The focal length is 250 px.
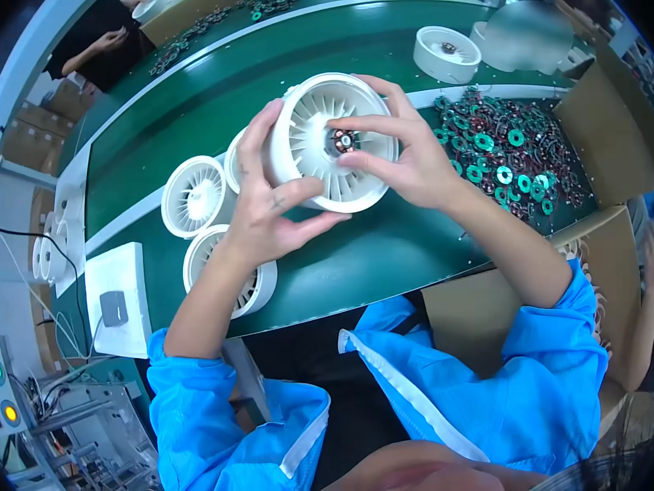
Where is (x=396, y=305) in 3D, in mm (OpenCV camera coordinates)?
(145, 124, 499)

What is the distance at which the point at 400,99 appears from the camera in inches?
8.40

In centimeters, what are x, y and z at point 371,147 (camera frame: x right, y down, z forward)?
(5.4, -11.8, 28.1)

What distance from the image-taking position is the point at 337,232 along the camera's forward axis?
1.284 ft

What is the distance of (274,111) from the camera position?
7.26 inches

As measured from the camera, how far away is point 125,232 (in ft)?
1.470

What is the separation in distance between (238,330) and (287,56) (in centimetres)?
58.6

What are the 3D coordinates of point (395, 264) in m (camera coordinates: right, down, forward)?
(0.107, 0.029, 0.380)

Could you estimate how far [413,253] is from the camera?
1.239 ft

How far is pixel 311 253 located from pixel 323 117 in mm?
217

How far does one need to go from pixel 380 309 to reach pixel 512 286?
280mm

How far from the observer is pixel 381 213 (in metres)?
0.380

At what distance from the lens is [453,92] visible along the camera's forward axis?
0.370 metres

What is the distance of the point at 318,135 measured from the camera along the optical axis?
0.231 meters

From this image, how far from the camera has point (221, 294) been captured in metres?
0.268
